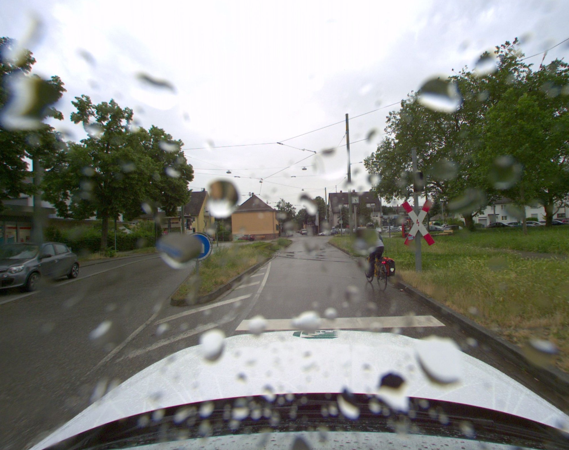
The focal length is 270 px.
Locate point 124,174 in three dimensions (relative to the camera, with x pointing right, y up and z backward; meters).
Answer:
(-11.63, 3.69, -21.58)

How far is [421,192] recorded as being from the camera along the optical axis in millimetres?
33646

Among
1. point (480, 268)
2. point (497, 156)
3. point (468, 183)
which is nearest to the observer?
point (480, 268)

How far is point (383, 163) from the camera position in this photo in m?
7.36

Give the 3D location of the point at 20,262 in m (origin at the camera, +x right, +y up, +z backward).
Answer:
(-8.14, -1.15, -9.40)

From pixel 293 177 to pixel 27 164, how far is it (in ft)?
50.3

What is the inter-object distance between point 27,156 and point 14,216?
9359 millimetres

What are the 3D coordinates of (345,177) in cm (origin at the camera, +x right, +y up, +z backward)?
(593, 438, -2522)

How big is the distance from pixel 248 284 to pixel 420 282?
4.59 meters

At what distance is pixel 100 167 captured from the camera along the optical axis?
1998 centimetres

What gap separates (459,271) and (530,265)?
61.1 inches

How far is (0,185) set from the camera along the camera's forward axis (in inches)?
559

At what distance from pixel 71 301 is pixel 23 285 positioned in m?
2.98

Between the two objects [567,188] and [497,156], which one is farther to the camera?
[567,188]

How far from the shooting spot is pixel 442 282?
5.44m

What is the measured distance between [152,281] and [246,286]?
2094 millimetres

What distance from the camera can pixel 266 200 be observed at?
70.0 meters

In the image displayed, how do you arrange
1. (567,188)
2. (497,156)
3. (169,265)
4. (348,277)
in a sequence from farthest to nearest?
(567,188) → (497,156) → (348,277) → (169,265)

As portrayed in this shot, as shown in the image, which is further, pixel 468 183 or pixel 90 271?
pixel 468 183

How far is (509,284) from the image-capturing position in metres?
4.22

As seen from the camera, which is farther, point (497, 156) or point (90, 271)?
point (497, 156)

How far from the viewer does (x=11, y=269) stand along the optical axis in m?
9.20

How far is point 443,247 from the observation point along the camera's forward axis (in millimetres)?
11460
